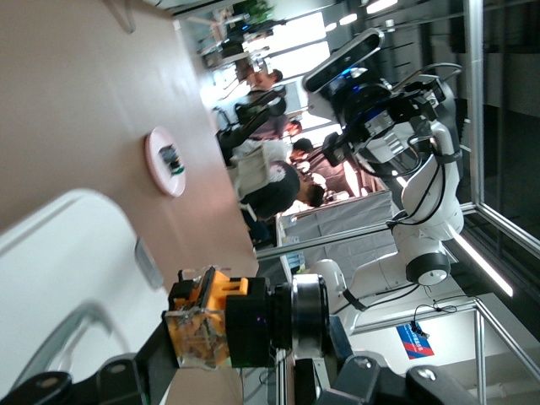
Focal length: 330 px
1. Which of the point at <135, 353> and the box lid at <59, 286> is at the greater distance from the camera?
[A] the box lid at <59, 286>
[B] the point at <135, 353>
[A] the box lid at <59, 286>
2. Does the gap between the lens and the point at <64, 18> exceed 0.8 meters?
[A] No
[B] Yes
[A] No
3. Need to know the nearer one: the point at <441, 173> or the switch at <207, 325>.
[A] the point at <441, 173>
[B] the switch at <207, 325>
[B] the switch at <207, 325>
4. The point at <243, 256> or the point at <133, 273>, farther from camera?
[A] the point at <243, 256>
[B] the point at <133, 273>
[A] the point at <243, 256>
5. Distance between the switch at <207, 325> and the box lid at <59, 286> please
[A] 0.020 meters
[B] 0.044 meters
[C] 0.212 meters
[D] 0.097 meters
[C] 0.212 meters
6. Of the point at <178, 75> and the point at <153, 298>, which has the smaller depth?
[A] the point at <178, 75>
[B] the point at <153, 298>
[B] the point at <153, 298>
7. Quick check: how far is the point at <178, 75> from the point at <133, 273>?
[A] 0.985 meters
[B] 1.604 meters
[A] 0.985 meters
